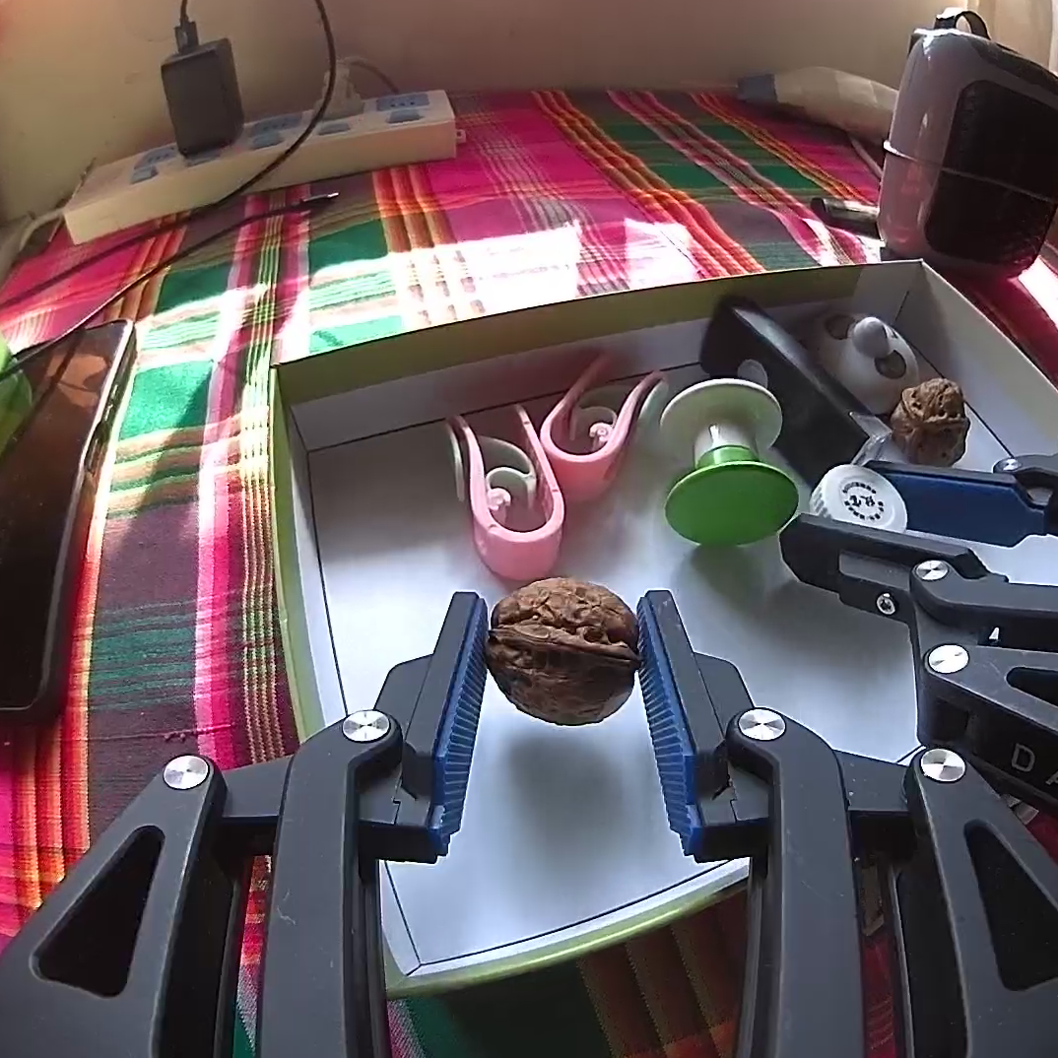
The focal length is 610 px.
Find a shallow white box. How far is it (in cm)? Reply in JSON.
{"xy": [562, 859], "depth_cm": 10.5}
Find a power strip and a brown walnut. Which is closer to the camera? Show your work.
Power strip: at (410, 125), depth: about 30.1 cm
Brown walnut: at (562, 640), depth: about 10.6 cm
Comparison: 10.6 < 30.1
Closer to the camera: brown walnut
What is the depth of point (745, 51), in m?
0.436
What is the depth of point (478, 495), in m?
0.143
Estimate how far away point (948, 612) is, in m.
0.093
